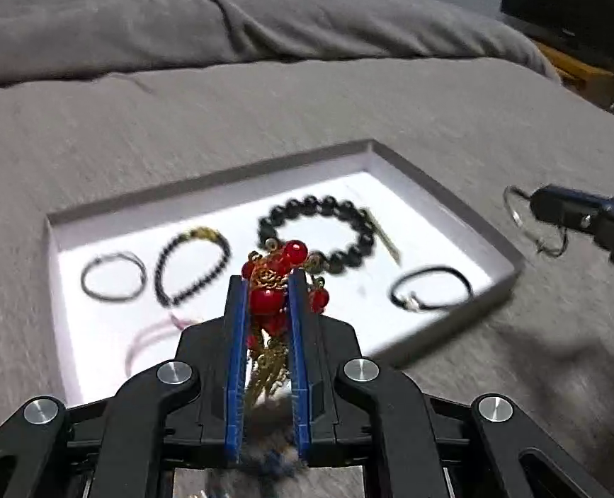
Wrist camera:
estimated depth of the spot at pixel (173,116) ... 48.1 cm
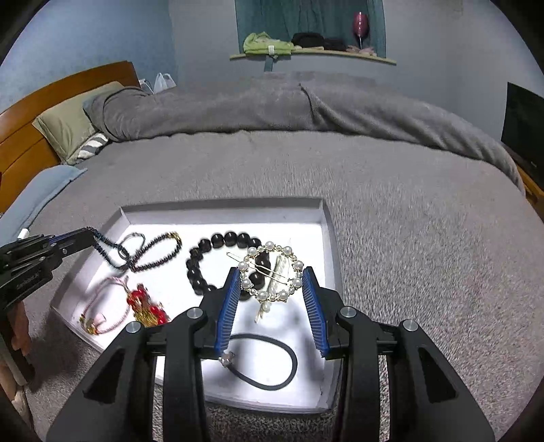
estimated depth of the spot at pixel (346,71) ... 151.3 cm
